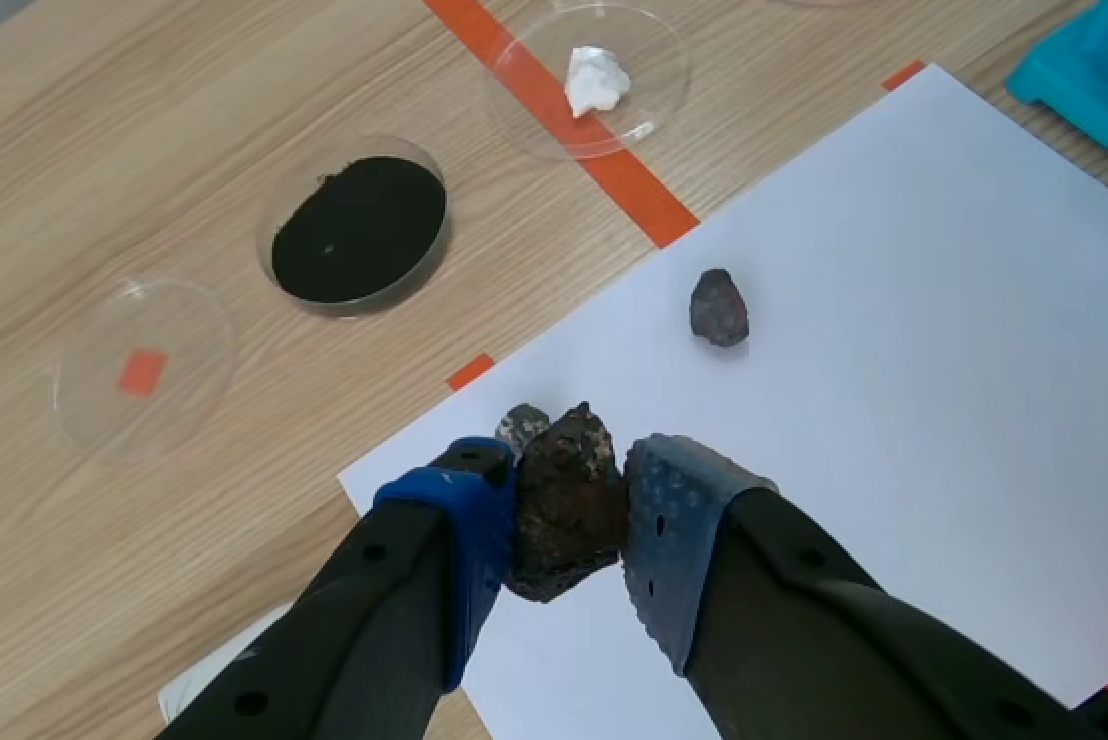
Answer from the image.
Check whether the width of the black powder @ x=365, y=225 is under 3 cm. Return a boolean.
false
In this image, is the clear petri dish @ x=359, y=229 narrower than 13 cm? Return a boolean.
true
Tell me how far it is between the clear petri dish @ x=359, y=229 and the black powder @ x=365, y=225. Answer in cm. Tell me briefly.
Around 0.3 cm, point to point.
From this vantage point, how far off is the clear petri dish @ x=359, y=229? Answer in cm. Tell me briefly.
The camera is 34.4 cm from the clear petri dish @ x=359, y=229.
